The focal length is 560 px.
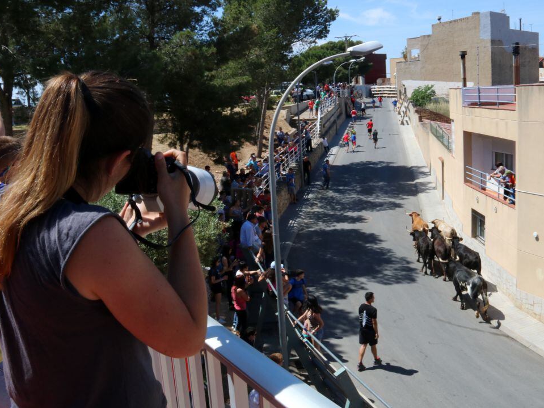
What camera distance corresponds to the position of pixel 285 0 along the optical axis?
1283 inches

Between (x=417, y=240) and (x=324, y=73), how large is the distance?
192 feet

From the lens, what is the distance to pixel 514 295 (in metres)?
16.9

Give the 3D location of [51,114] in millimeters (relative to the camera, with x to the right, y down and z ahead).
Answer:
(-553, -225, 1414)

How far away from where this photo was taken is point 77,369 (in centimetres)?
141

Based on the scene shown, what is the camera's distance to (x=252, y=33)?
21782 mm

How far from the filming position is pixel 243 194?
1999 cm

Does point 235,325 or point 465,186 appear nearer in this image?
point 235,325

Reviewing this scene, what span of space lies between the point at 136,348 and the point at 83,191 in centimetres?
43

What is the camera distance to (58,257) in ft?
4.21

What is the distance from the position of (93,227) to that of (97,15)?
1686 centimetres

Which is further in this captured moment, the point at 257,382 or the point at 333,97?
the point at 333,97

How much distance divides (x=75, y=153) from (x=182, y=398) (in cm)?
128

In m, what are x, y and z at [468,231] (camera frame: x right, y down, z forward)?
(7.56, 1.07, 21.66)

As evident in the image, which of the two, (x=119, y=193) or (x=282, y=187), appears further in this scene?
(x=282, y=187)

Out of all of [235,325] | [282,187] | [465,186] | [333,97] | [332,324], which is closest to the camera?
[235,325]

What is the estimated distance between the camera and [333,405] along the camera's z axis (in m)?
1.46

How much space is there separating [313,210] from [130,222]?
2479cm

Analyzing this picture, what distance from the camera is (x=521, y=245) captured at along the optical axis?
16505mm

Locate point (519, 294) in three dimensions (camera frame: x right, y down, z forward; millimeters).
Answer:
(7322, 2687, 16645)

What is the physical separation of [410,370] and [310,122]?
3549cm

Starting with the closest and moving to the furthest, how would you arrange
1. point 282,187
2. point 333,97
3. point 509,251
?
point 509,251 → point 282,187 → point 333,97

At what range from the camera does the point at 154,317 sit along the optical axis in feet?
4.33
